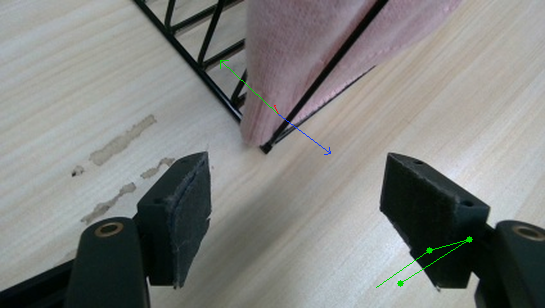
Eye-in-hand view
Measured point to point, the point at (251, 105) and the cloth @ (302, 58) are 3 centimeters apart.
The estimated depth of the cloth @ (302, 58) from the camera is 10 centimeters.
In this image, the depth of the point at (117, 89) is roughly 16 centimeters.
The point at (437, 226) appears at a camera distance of 7 centimeters.
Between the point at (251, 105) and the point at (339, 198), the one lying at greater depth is the point at (339, 198).
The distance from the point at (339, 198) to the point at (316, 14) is 10 centimeters.
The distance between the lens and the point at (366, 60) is 13 centimeters.
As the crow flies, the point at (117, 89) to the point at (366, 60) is 14 centimeters.
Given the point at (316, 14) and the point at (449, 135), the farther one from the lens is the point at (449, 135).
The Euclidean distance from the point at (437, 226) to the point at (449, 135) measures 13 centimeters.
